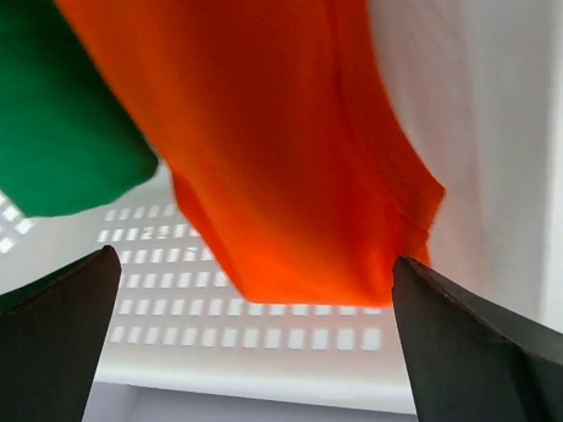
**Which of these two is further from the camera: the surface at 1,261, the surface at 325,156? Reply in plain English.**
My answer is the surface at 1,261.

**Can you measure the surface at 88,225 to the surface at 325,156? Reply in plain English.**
~15.4 cm

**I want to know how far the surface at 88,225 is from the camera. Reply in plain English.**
I'd say 24.8 cm.

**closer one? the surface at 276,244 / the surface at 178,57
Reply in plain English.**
The surface at 178,57, by the look of it.

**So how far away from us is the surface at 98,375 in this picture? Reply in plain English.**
Around 23.8 cm.

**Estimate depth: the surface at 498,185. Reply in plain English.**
Looks like 23.2 cm.

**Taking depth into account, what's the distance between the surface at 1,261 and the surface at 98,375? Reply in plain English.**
Roughly 7.3 cm in a straight line.

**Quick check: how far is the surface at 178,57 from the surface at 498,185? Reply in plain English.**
Estimated: 17.2 cm.

